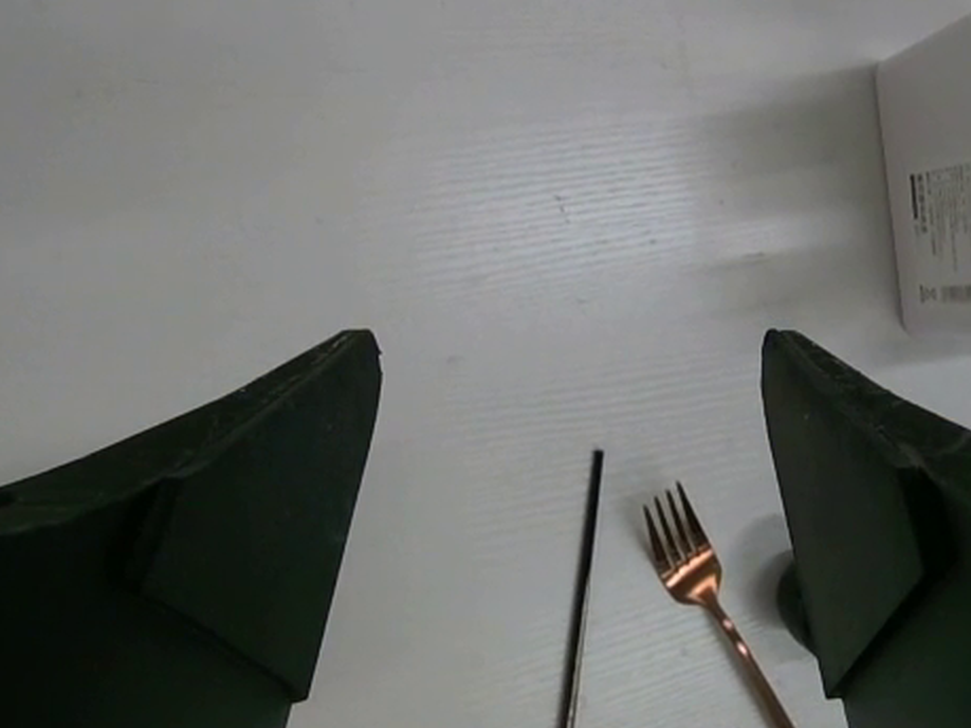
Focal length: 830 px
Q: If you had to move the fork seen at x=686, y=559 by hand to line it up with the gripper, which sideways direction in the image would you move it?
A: left
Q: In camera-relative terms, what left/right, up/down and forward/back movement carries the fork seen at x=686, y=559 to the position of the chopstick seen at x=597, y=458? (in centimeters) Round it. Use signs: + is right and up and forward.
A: [-4, 5, 0]
